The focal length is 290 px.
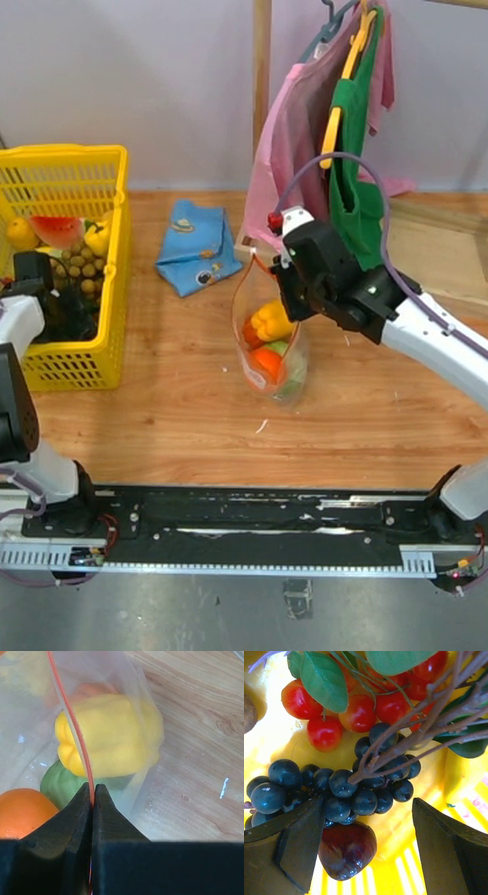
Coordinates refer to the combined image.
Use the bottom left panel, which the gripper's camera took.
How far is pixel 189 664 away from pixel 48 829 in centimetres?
31.1

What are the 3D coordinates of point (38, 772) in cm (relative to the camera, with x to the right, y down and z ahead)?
(-10.2, -0.1, 35.2)

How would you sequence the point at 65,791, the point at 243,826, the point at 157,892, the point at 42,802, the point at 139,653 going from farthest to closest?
1. the point at 243,826
2. the point at 139,653
3. the point at 65,791
4. the point at 42,802
5. the point at 157,892

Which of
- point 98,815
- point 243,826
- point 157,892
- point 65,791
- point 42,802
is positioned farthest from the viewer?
point 243,826

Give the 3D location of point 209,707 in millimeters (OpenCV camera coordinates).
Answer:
(103, -79, 349)

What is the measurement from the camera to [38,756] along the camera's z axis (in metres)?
0.349

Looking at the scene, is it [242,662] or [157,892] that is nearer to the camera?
[157,892]

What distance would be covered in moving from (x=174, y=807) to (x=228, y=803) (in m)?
0.065

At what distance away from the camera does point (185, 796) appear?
359mm

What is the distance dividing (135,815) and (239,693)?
191 millimetres

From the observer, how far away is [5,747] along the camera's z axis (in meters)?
0.353

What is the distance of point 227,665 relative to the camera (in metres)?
0.344

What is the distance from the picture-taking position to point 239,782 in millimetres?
358

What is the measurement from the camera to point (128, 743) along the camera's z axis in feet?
0.840

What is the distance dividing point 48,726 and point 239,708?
229 mm

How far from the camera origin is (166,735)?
35.1cm

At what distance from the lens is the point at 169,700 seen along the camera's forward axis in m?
0.347

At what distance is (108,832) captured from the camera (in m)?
0.086

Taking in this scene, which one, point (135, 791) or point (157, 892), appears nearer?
point (157, 892)

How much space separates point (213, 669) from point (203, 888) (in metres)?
0.355

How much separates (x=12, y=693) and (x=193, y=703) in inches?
8.47

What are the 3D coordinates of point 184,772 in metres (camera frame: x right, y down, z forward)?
(0.074, -0.002, 0.356)

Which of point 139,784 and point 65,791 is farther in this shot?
point 139,784
